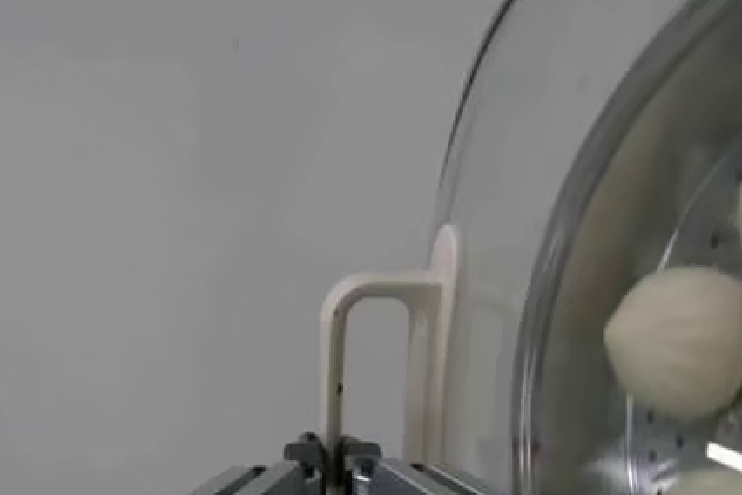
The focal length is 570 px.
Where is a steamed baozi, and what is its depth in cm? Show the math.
Pixel: (683, 332)
Edge pixels: (646, 405), (720, 272)
Span in the image = √((720 - 646)² + (405 - 272)²) = 152 px
Actual span ≈ 7.3 cm
Distance = focal length × actual span / span in the image = 570 × 7.3 / 152 = 27.4 cm
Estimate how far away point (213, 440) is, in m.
0.572
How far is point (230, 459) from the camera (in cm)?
57.5
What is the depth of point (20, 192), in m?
0.560
